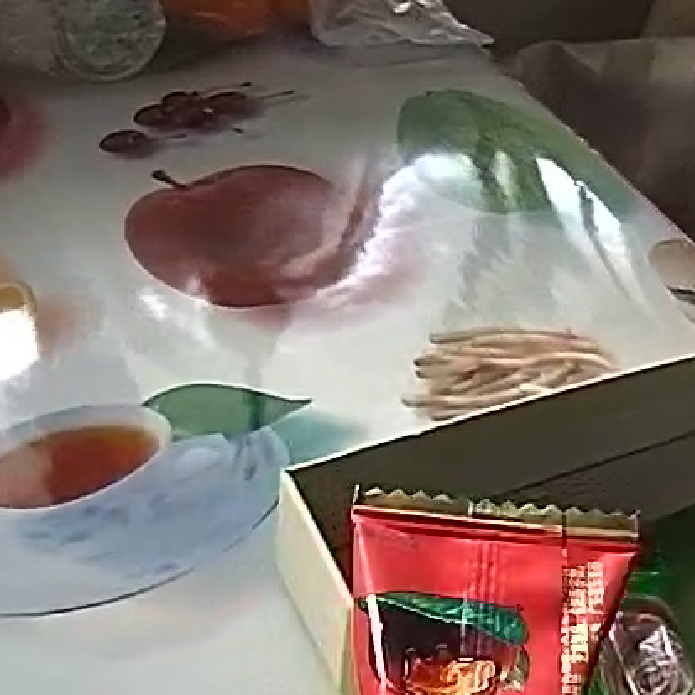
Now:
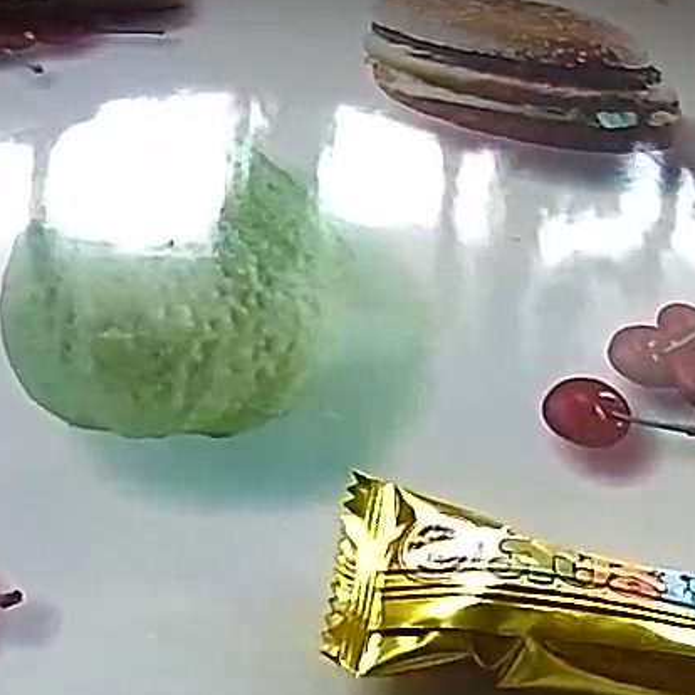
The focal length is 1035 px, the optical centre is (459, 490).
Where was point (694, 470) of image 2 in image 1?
out of view
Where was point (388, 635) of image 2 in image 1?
out of view
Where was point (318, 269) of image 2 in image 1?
out of view
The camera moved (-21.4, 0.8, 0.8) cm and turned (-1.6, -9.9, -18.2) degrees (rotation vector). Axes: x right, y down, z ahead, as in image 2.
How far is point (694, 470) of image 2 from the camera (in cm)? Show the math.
In image 1: out of view, so can't triangulate
Depth ≈ 20.5 cm
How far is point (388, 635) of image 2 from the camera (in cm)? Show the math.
In image 1: out of view, so can't triangulate
Depth ≈ 15.1 cm
